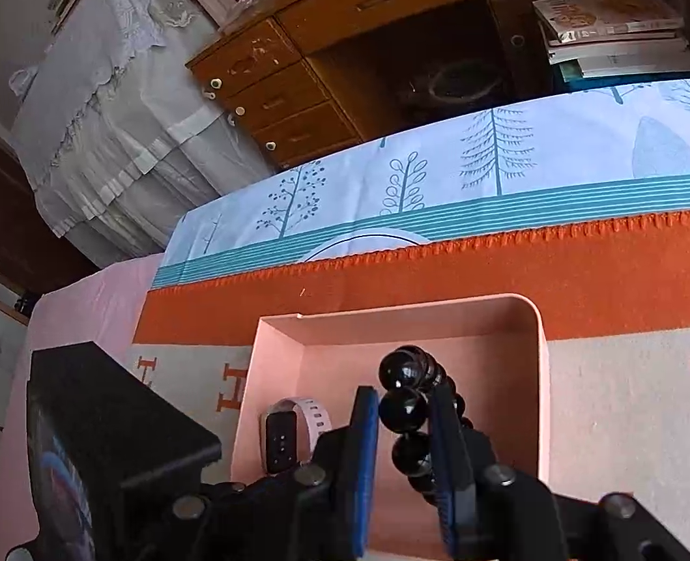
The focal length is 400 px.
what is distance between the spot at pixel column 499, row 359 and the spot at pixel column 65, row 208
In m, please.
2.21 metres
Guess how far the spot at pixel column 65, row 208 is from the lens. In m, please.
1.70 metres
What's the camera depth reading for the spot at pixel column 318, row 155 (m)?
1.26 metres
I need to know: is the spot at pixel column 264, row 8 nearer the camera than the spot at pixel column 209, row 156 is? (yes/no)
Yes
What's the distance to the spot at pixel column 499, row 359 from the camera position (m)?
0.20 metres
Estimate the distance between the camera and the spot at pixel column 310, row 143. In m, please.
1.22 metres
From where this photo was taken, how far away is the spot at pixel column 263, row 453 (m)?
0.23 metres
